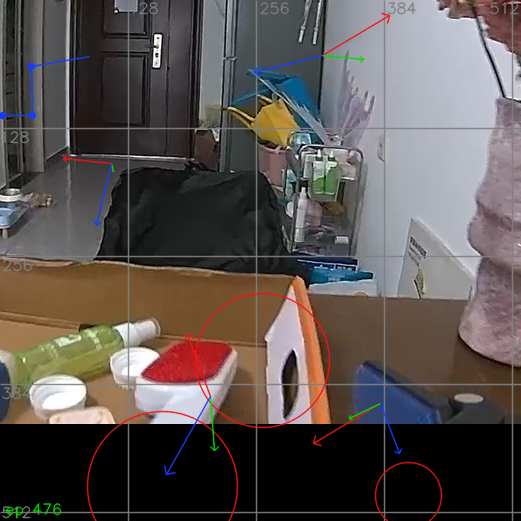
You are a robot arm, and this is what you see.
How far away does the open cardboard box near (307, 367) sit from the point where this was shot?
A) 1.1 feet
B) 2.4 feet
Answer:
A
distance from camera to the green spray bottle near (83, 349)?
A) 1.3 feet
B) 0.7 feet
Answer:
A
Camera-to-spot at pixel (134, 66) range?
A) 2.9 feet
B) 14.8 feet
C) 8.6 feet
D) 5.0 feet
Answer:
B
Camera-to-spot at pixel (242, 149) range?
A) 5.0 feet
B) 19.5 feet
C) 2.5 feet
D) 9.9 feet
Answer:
D
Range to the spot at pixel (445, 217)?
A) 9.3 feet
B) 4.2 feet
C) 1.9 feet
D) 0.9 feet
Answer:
B
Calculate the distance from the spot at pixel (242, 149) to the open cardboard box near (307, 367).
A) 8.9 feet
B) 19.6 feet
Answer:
A
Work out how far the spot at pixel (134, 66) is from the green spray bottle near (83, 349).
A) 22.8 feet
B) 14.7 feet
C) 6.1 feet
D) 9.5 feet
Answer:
B
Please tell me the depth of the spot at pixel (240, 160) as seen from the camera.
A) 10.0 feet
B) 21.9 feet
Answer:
A
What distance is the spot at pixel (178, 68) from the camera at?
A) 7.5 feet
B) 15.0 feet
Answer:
B
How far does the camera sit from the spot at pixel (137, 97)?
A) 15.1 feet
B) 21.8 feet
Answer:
A
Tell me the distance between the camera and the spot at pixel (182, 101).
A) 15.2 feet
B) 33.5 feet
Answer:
A
